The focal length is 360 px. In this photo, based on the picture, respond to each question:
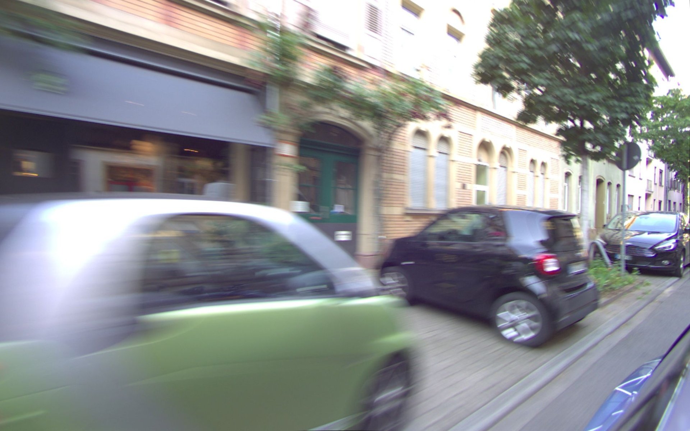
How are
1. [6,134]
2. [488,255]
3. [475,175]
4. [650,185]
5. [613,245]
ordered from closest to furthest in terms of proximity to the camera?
[488,255]
[6,134]
[613,245]
[475,175]
[650,185]

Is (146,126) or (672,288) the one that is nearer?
(146,126)

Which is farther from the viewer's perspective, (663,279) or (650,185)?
(650,185)

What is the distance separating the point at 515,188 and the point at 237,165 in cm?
1102

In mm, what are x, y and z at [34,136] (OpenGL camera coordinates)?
(-4392, 1038, -5125)

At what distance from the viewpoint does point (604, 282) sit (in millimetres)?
7072

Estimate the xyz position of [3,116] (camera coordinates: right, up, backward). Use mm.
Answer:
(-4568, 1245, -4840)

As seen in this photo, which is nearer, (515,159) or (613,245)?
(613,245)

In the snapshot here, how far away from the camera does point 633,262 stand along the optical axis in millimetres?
8943

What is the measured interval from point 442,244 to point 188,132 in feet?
12.3

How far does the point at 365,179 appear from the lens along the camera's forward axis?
835cm

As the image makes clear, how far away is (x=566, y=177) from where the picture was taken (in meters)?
16.8

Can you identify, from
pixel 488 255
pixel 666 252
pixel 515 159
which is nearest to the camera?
pixel 488 255

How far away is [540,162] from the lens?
14804 mm

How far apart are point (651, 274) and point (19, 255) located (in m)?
11.7

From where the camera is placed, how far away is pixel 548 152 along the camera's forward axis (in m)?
15.3

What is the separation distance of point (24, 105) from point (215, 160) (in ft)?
9.18

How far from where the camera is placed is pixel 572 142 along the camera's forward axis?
6.94 metres

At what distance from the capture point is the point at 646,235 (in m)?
8.96

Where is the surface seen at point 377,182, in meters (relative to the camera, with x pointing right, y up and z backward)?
(0.87, 0.65, -8.46)

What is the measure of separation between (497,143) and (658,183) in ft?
94.4

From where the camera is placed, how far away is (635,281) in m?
7.43

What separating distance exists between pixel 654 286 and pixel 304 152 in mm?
7532
